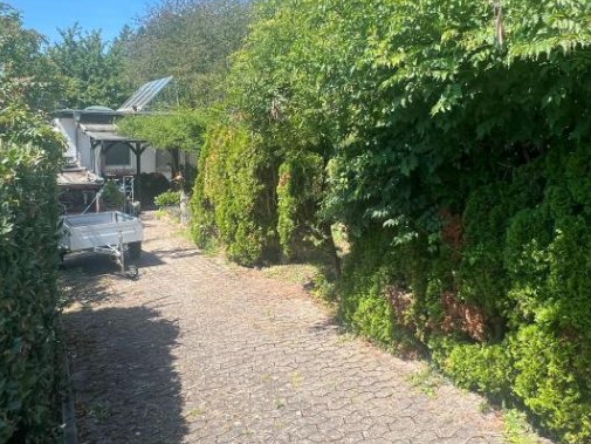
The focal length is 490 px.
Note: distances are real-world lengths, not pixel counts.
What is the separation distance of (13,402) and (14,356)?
29 centimetres

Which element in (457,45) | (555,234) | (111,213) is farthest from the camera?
(111,213)

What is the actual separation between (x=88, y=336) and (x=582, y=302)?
5.77 metres

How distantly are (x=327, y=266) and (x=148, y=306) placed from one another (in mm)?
2967

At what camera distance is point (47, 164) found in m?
6.95

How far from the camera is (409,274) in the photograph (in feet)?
16.0

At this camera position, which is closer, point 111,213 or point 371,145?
point 371,145

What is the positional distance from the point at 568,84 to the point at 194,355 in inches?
184

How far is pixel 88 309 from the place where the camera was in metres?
7.91

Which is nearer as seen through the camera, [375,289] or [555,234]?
[555,234]

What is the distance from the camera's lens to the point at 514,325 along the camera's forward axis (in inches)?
151

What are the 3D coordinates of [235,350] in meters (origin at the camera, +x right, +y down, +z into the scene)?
(-0.68, 1.46, 5.82)

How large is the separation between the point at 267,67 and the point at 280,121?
2.41 feet

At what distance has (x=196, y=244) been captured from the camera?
1302 centimetres

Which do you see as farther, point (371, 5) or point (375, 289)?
point (375, 289)

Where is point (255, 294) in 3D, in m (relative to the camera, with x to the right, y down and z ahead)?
(-0.65, 1.16, 8.20)

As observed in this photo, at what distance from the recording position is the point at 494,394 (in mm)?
4217

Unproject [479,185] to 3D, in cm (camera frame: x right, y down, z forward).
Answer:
(154, -31, 412)

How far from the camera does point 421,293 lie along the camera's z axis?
15.6 feet

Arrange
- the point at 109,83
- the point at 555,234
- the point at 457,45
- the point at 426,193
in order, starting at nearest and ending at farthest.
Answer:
the point at 457,45 → the point at 555,234 → the point at 426,193 → the point at 109,83

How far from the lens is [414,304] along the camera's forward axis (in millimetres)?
4847

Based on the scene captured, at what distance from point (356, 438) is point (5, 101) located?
280 inches

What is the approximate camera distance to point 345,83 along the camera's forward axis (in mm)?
3910
